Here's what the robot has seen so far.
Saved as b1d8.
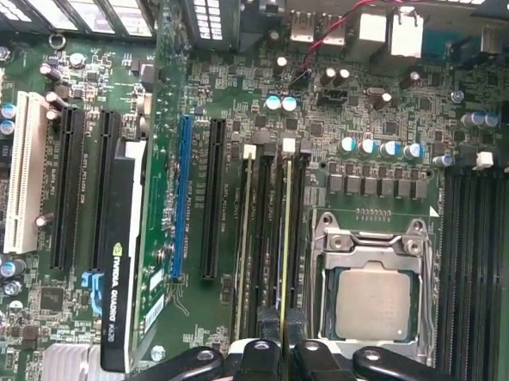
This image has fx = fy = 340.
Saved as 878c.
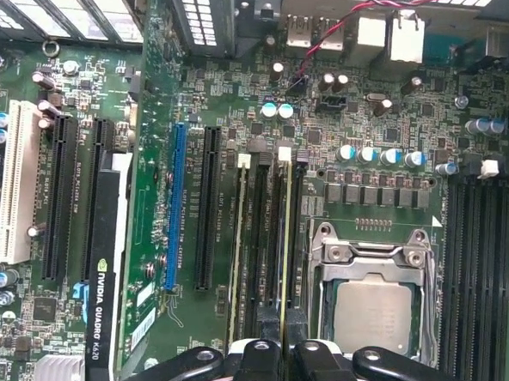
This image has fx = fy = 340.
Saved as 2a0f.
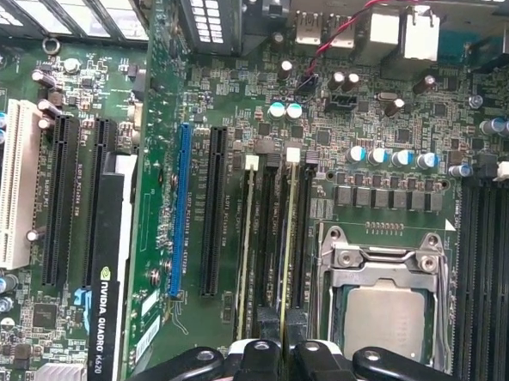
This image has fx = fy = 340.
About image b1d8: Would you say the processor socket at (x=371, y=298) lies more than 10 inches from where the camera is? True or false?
False.
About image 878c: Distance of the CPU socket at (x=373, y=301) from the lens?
About 7.4 inches from the camera.
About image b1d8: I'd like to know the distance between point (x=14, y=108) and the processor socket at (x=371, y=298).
About 8.9 inches, straight-line.
